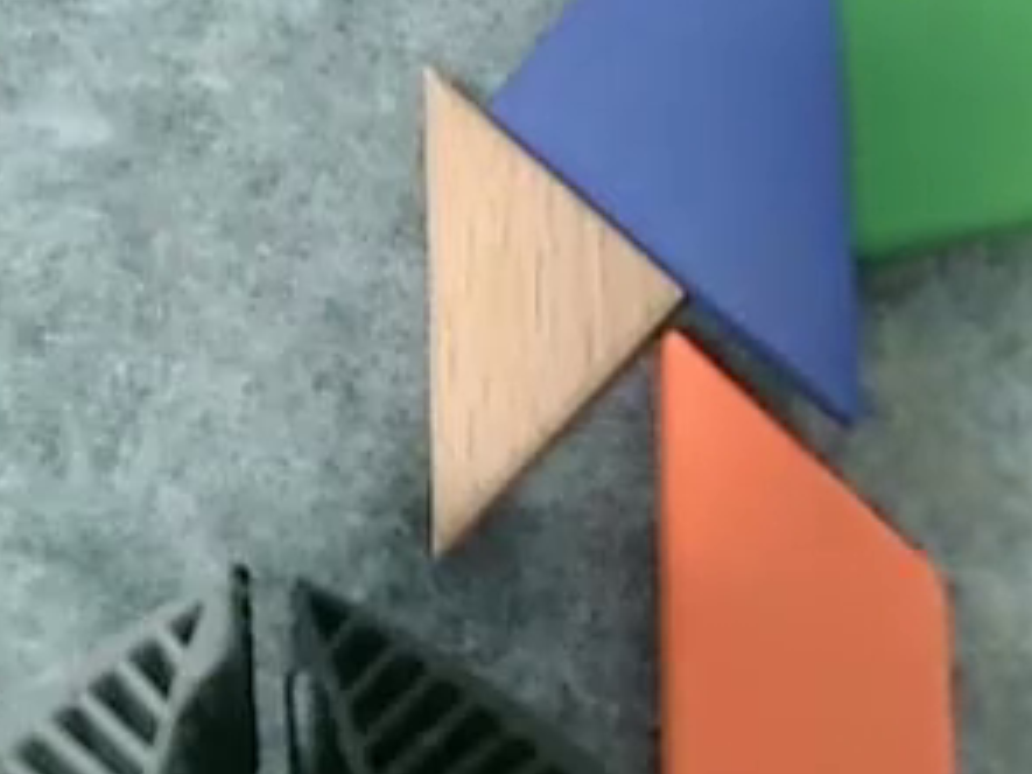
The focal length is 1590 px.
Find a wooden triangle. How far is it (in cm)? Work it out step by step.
Position in the image: (526, 299)
Opposite edges: (427, 310), (679, 305)
Apparent span = √((679 - 427)² + (310 - 305)²) = 252 px
Actual span ≈ 2.2 cm
Distance = focal length · actual span / apparent span = 1590 · 2.2 / 252 = 13.9 cm
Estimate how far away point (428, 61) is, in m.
0.15
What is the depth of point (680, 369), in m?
0.13
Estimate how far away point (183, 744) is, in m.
0.11
